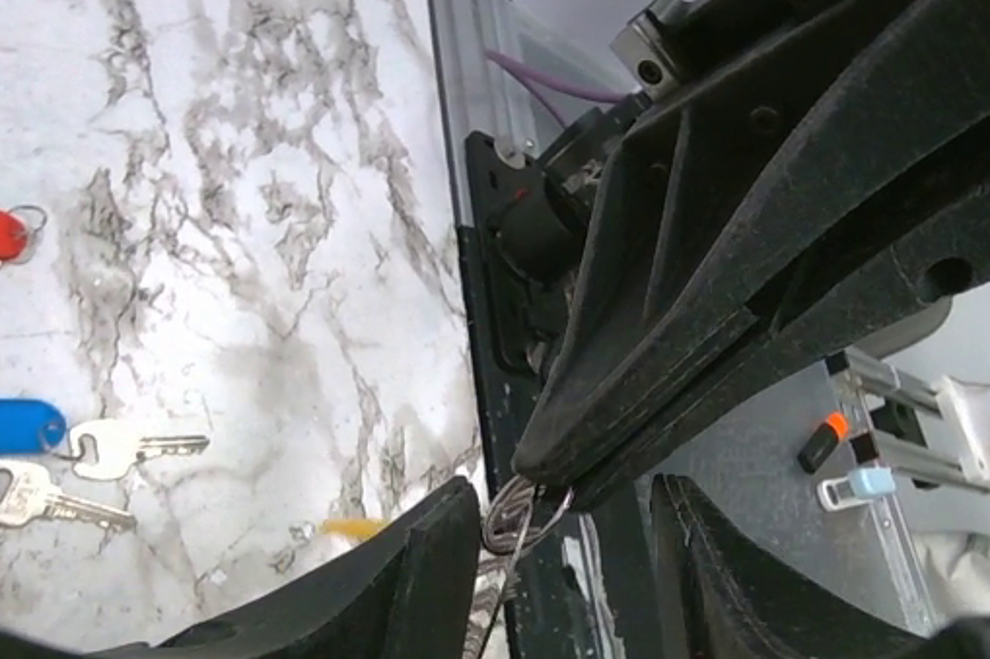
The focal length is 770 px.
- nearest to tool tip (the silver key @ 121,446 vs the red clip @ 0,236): silver key
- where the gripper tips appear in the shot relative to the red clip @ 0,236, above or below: below
